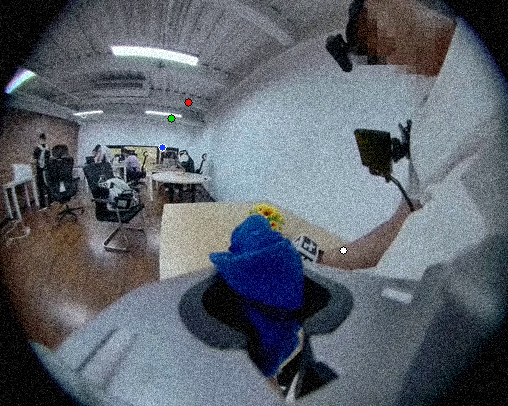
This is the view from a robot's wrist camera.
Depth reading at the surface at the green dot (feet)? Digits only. 10.5
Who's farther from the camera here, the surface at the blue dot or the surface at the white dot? surface at the blue dot
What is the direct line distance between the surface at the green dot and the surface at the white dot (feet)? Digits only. 17.6
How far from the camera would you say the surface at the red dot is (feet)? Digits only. 8.1
